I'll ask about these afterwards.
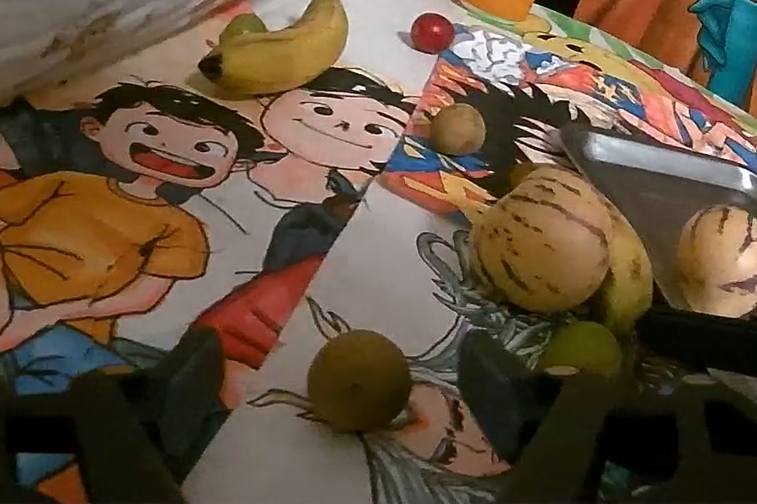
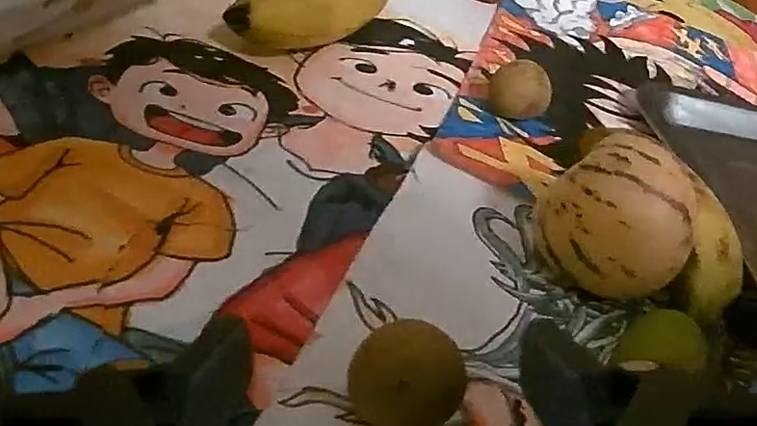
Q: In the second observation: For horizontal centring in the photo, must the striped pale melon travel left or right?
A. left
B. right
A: A. left
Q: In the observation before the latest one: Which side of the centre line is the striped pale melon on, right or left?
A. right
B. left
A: A. right
